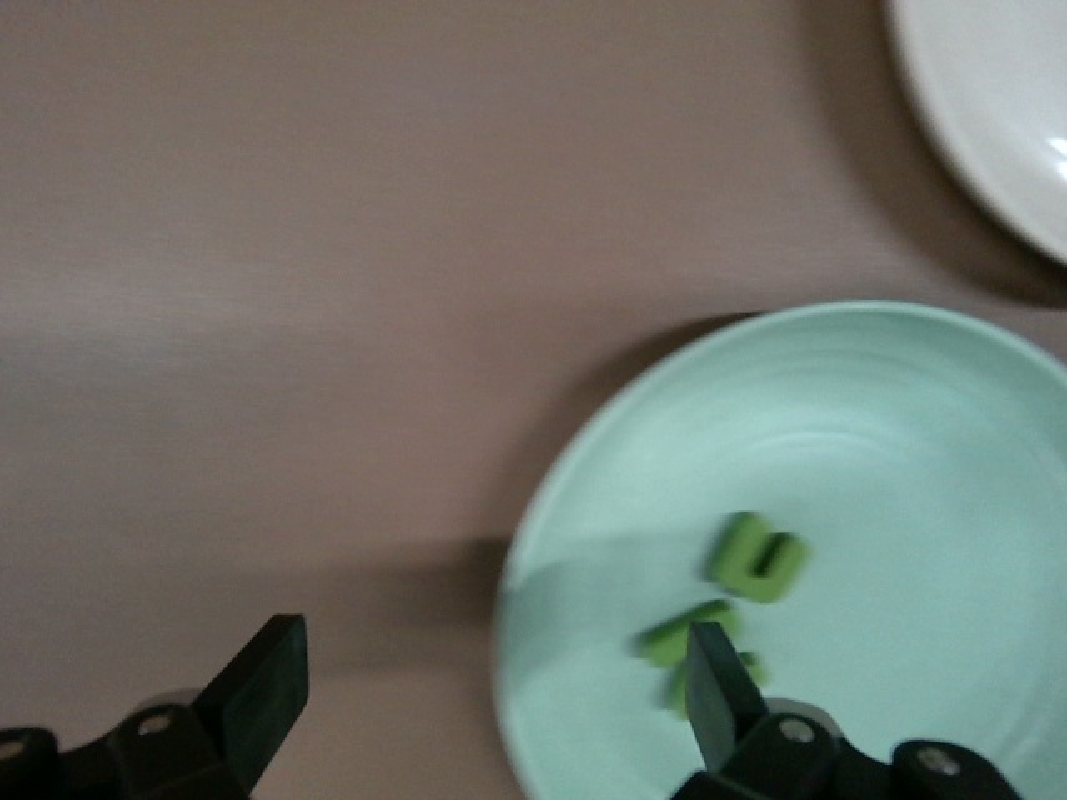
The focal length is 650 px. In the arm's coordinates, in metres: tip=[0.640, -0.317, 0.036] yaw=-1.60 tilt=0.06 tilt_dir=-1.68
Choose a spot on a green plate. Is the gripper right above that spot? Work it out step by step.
Green plate: pixel (894, 432)
Spot straight below the gripper: (498, 609)
Error right in the picture ≈ 0.123 m
Error up in the picture ≈ 0.049 m
Picture right, in the arm's axes = (cos(yaw), sin(yaw)) = (cos(-1.60), sin(-1.60)) = (-0.029, -1.000)
Picture up, in the arm's axes = (-sin(yaw), cos(yaw)) = (1.000, -0.029)
Move = error right × picture right + error up × picture up = 0.123 × (-0.029, -1.000) + 0.049 × (1.000, -0.029) = (0.045, -0.124) m
Target = tip + move = (0.640, -0.317) + (0.045, -0.124) = (0.685, -0.441) m
Length of the move = √(0.045² + (-0.124)²) = 0.132 m
Lined up (within 0.02 m)? 0.132 ≥ 0.02, so no
